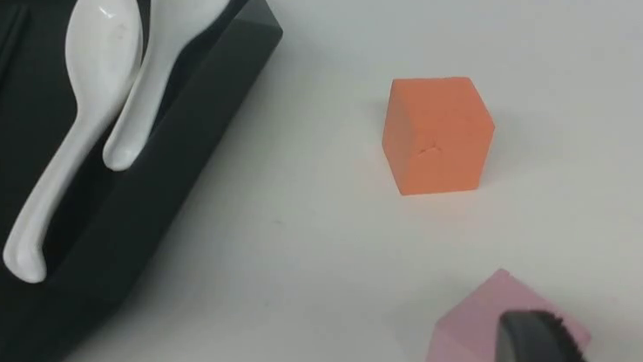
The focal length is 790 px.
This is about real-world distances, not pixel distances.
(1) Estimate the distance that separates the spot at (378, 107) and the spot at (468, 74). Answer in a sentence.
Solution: The spot at (378, 107) and the spot at (468, 74) sit about 5.3 centimeters from each other.
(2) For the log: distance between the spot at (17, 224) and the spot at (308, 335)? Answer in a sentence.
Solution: The Euclidean distance from the spot at (17, 224) to the spot at (308, 335) measures 10.6 centimeters.
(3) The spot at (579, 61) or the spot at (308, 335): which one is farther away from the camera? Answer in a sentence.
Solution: Depth comparison of the spot at (579, 61) and the spot at (308, 335): the farther is the spot at (579, 61).
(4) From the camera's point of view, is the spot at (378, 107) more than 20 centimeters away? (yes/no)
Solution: Yes
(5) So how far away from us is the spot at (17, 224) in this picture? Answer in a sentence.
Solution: From the viewpoint of this photo, the spot at (17, 224) is 26.7 centimeters away.
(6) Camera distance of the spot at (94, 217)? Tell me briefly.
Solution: The scene depth at the spot at (94, 217) is 26.2 centimeters.
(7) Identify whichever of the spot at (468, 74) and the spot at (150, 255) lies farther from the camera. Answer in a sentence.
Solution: Of the two, the spot at (468, 74) and the spot at (150, 255), the farther is the spot at (468, 74).
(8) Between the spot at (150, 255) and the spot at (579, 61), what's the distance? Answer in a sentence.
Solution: The Euclidean distance from the spot at (150, 255) to the spot at (579, 61) measures 24.3 centimeters.
